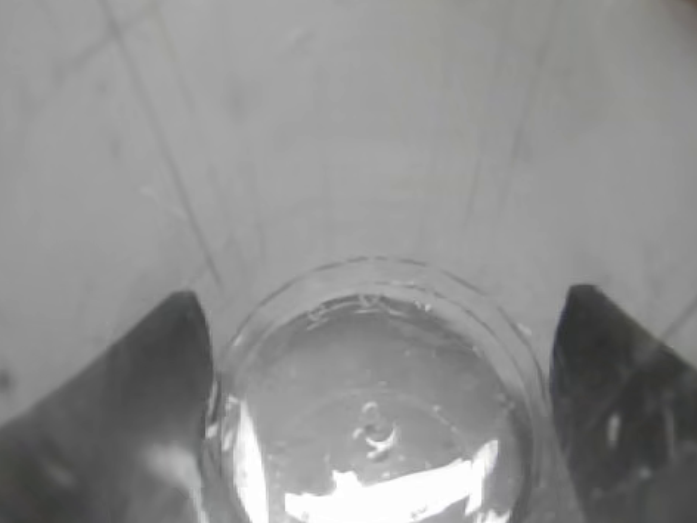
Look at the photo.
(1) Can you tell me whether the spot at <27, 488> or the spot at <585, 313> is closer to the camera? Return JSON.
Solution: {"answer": "spot at <27, 488>"}
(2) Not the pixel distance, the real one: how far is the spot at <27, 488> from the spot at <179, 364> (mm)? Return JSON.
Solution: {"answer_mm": 35}
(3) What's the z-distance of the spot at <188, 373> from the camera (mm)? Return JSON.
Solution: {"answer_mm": 110}
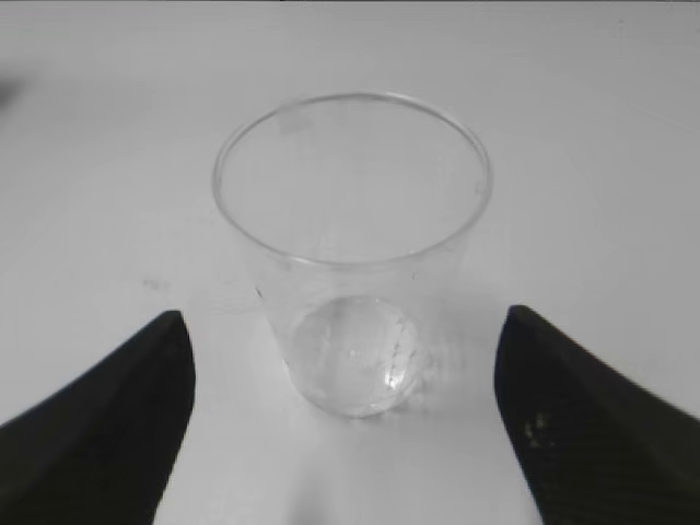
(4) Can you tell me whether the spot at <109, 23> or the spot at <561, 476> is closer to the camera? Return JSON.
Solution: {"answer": "spot at <561, 476>"}
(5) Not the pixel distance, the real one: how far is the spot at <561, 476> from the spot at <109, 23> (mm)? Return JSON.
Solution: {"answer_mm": 424}
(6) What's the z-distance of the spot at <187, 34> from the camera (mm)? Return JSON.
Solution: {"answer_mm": 386}
